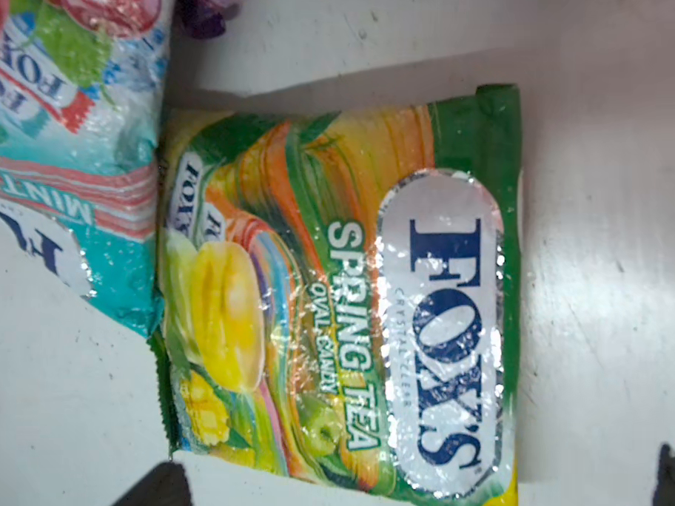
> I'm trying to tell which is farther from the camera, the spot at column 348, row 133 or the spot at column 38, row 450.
The spot at column 38, row 450.
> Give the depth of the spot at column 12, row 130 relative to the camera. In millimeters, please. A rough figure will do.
Around 156 mm.
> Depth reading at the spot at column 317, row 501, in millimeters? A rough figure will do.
Around 232 mm.
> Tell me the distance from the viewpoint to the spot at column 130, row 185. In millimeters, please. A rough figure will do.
Around 159 mm.
